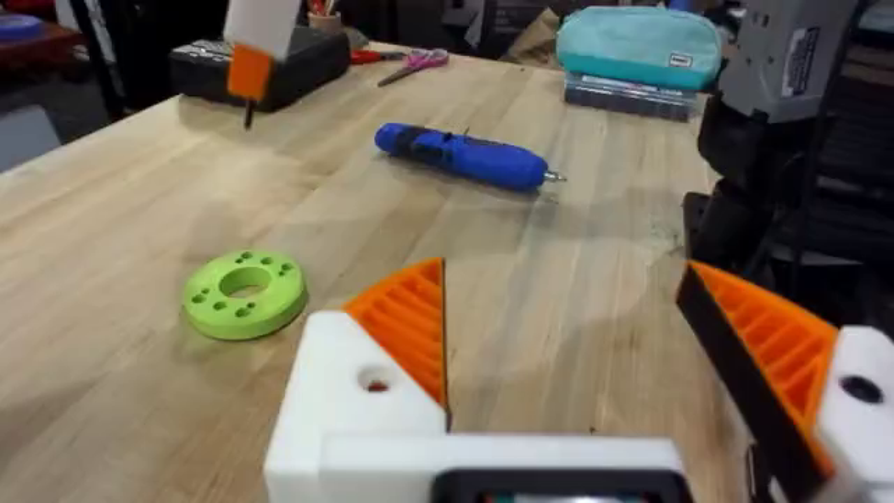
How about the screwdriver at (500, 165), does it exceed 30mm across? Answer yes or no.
yes
